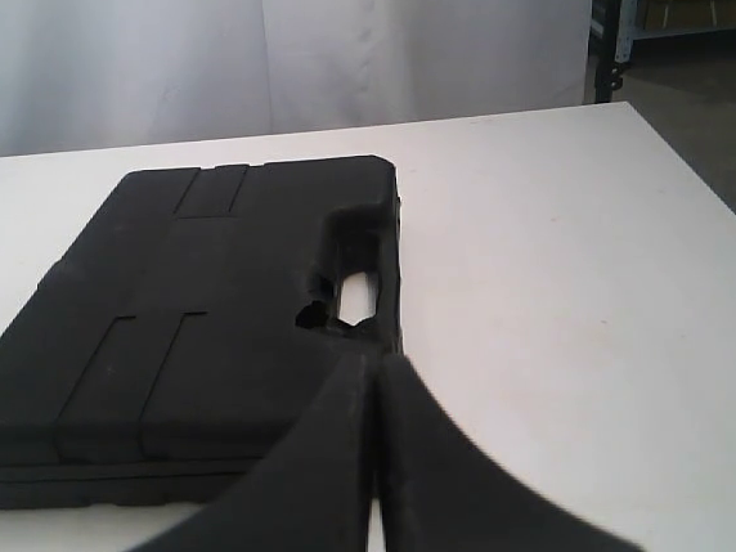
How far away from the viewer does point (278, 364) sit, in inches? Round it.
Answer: 12 in.
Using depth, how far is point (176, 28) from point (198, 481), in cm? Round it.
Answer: 61 cm.
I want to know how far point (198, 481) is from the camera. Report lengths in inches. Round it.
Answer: 12 in.
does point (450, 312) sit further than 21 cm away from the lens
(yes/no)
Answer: Yes.
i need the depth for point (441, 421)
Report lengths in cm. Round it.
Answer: 9 cm.
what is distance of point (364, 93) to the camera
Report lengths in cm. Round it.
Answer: 78 cm.
